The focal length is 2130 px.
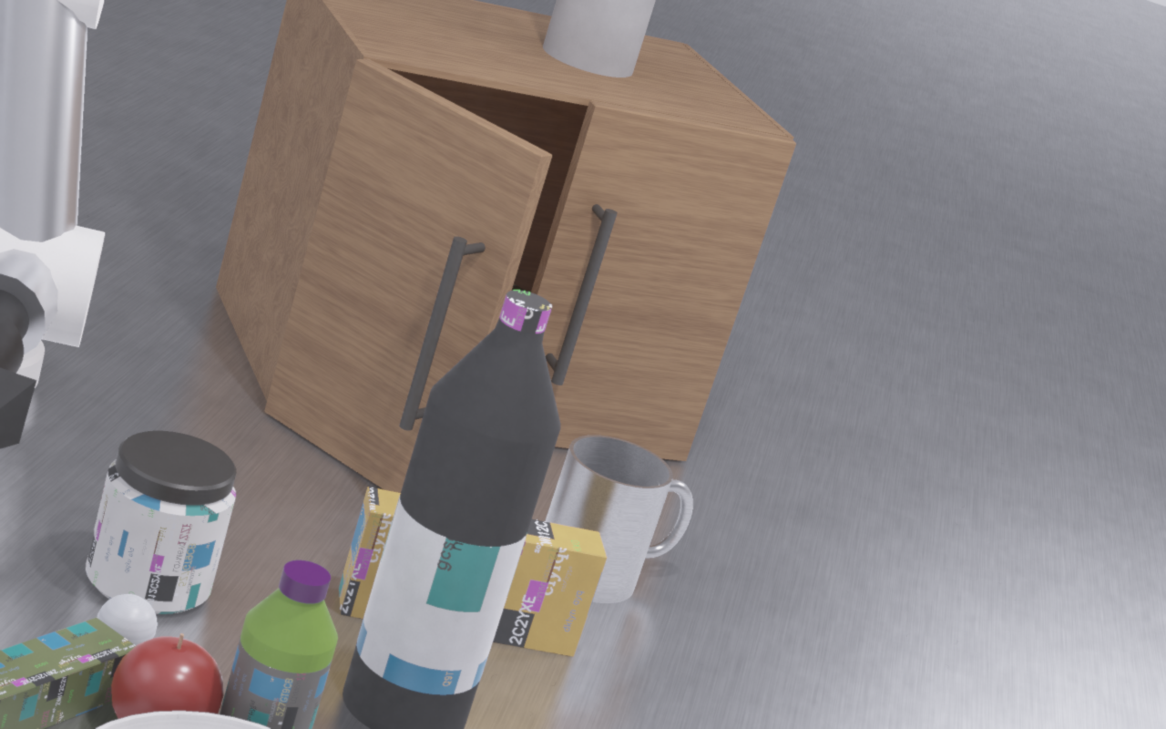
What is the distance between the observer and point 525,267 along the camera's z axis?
84.44 inches

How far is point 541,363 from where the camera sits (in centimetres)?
136.2

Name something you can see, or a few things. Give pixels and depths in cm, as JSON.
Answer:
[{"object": "mug", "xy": [618, 506], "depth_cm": 165.3}, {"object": "bottle", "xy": [284, 652], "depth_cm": 130.9}]

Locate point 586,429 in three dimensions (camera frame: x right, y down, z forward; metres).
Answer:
(0.003, 0.059, 1.932)

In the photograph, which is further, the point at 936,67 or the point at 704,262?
the point at 936,67

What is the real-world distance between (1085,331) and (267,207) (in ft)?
4.10

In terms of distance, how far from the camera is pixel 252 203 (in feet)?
6.43

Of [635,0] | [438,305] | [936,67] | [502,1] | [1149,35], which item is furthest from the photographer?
[1149,35]

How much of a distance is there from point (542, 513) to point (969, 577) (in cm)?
41.5

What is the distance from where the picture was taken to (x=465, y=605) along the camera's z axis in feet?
4.57

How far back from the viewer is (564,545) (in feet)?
5.13

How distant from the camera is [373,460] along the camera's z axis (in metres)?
1.75

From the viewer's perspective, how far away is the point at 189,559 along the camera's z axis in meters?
1.47

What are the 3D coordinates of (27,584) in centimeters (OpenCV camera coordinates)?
(-38.2, 15.2, 147.0)

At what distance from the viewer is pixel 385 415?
173.9 cm

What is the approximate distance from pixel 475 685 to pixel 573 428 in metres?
0.51

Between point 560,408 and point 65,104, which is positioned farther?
point 560,408

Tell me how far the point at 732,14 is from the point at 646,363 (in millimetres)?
2100
